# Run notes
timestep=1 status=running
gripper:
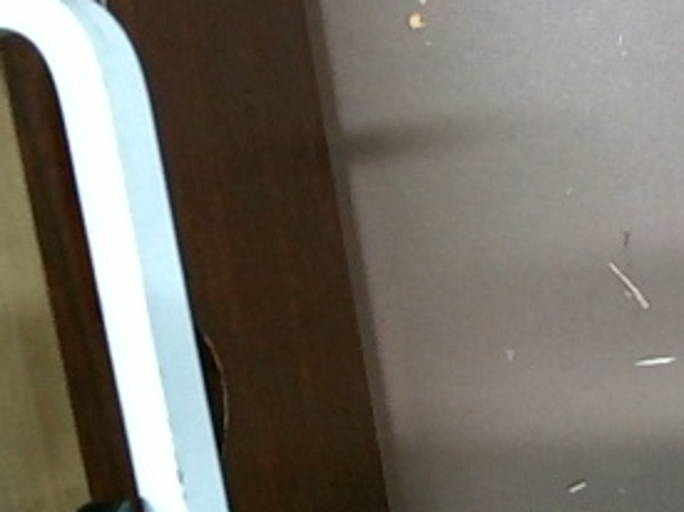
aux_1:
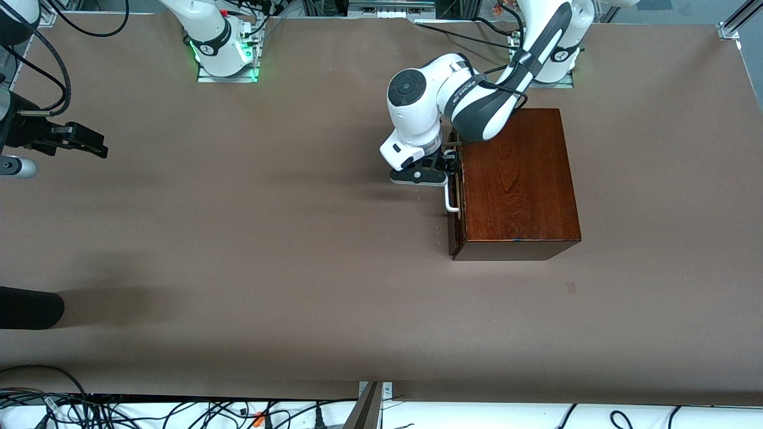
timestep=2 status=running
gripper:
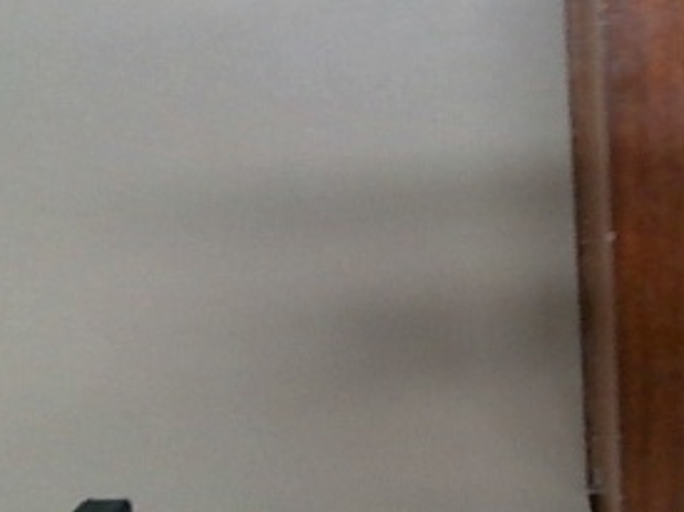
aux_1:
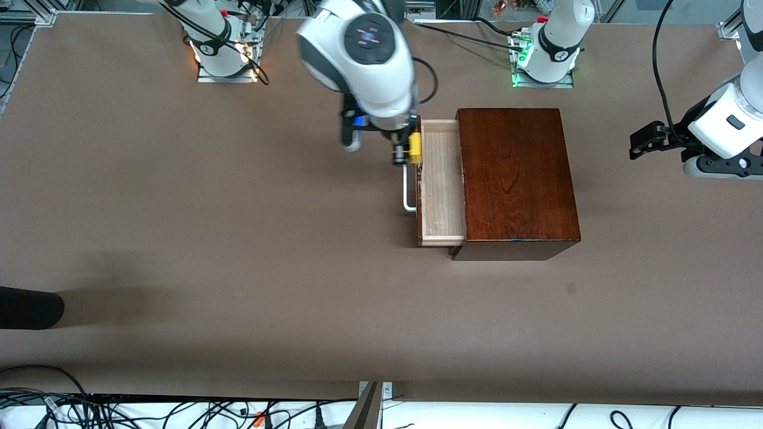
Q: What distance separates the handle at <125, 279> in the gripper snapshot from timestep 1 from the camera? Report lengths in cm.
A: 15.4cm
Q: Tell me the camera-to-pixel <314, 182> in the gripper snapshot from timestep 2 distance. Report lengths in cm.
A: 56.2cm
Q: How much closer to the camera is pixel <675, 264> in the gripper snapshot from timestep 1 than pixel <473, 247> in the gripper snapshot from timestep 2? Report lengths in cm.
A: 29.0cm
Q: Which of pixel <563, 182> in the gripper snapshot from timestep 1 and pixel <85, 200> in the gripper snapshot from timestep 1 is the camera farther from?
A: pixel <563, 182> in the gripper snapshot from timestep 1
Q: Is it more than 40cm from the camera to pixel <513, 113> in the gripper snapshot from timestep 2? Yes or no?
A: yes
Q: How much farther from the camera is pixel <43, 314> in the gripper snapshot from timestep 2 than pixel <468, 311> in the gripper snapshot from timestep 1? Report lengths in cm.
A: 31.6cm
